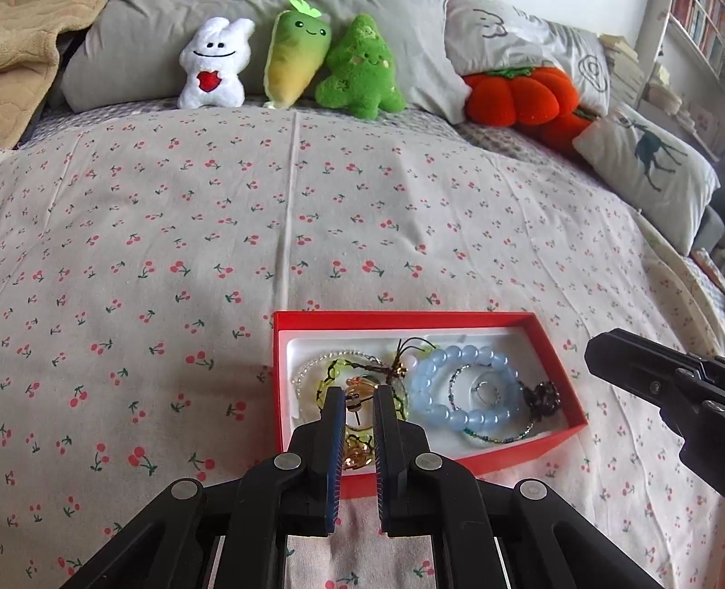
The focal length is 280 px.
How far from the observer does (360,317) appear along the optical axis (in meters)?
0.192

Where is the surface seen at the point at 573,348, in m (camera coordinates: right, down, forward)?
(0.205, 0.042, 0.279)

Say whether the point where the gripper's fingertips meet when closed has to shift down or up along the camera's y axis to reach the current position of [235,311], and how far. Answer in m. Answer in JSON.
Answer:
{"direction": "up", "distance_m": 0.030}

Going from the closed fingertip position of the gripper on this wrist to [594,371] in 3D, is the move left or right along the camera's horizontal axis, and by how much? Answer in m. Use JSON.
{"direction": "right", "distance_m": 0.099}

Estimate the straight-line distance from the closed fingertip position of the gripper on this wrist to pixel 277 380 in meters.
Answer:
0.047

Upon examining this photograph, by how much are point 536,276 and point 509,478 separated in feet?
0.784

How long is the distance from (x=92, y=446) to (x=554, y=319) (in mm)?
389

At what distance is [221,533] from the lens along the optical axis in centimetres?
6.2

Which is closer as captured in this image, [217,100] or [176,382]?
[176,382]

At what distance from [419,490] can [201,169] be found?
1.186 ft

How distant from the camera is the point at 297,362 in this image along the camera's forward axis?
0.590 ft

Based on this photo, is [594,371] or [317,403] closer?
[594,371]

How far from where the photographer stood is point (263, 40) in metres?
0.433

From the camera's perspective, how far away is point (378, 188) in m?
0.353

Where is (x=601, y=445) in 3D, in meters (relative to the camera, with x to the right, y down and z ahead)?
(0.198, 0.117, 0.209)

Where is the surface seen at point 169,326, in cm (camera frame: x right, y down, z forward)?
(-13.5, 1.5, 20.7)

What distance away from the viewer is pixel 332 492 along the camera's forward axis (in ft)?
0.233

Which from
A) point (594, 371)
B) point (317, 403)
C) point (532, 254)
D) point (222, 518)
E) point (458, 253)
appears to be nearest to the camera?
point (222, 518)

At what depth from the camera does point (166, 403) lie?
0.171 meters

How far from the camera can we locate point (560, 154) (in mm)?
688

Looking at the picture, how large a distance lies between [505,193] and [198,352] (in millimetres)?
414

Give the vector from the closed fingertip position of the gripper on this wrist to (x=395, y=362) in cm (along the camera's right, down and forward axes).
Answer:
(1.8, -0.3, 5.8)

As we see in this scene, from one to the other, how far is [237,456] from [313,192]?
0.266 metres

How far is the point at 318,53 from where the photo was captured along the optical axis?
1.491 feet

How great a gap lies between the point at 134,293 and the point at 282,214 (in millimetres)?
160

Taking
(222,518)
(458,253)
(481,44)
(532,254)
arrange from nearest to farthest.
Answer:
(222,518), (458,253), (532,254), (481,44)

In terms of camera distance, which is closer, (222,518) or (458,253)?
(222,518)
